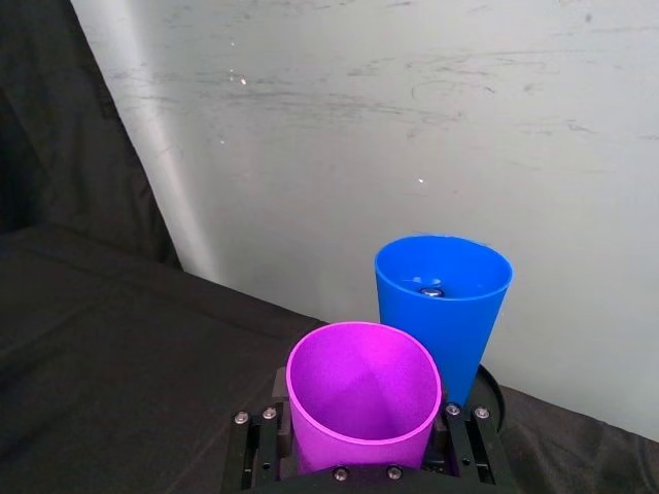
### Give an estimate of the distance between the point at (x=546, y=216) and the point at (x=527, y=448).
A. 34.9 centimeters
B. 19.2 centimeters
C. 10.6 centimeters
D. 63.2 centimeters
A

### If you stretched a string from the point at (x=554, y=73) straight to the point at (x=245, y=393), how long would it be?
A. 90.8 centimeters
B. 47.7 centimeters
B

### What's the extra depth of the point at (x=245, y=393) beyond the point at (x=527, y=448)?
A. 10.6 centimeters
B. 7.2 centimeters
B

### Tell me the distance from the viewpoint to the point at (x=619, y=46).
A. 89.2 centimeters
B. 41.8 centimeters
B

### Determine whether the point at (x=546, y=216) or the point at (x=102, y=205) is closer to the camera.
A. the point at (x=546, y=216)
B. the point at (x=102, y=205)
A

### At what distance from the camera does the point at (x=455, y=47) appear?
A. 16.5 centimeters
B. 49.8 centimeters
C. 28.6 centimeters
B

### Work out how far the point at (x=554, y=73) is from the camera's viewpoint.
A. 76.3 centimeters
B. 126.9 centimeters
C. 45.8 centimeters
C

